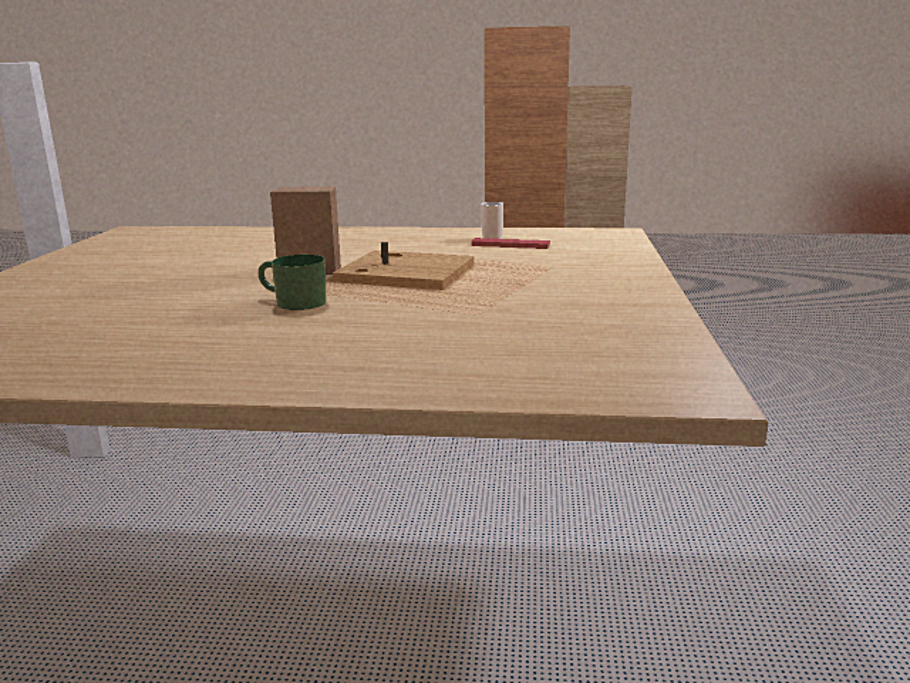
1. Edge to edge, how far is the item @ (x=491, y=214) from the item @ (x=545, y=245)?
About 0.018 m
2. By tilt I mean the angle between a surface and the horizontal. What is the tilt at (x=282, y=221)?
About 90 deg
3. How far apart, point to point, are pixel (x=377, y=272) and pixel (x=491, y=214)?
About 0.365 m
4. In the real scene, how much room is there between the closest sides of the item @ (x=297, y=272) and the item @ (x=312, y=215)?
About 0.132 m
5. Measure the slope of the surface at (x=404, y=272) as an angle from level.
About 2 deg
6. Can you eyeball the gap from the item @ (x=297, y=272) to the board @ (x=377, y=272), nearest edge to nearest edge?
About 0.084 m
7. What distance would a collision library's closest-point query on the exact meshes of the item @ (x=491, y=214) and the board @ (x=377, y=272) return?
About 0.199 m
